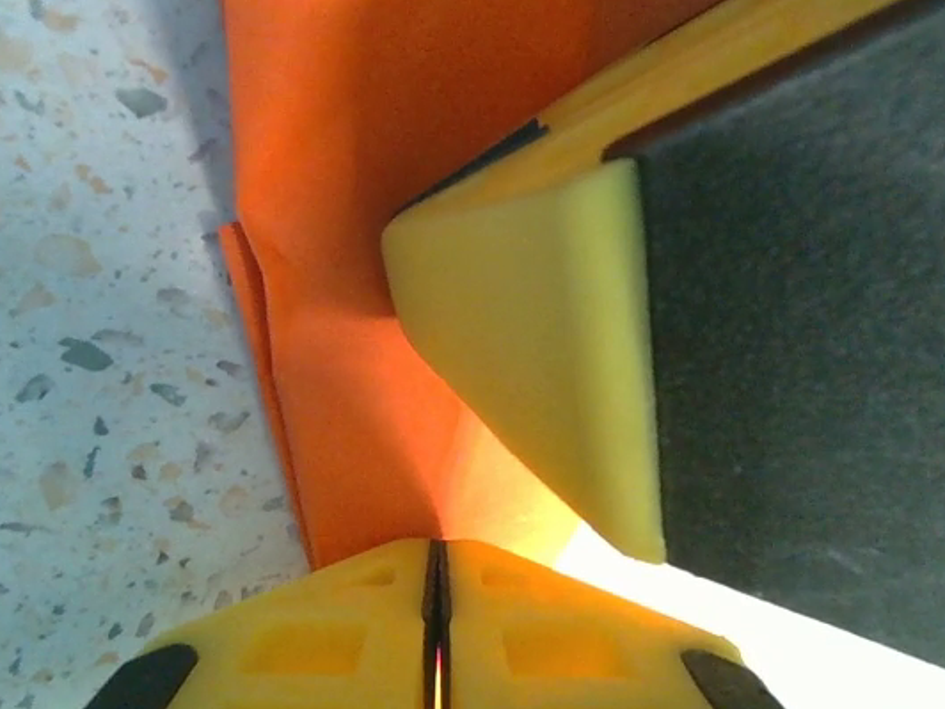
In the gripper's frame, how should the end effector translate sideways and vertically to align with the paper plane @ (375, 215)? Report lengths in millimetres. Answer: Move 7 millimetres to the left and 47 millimetres up.
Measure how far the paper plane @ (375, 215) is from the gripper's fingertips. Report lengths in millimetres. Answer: 49 millimetres, roughly.
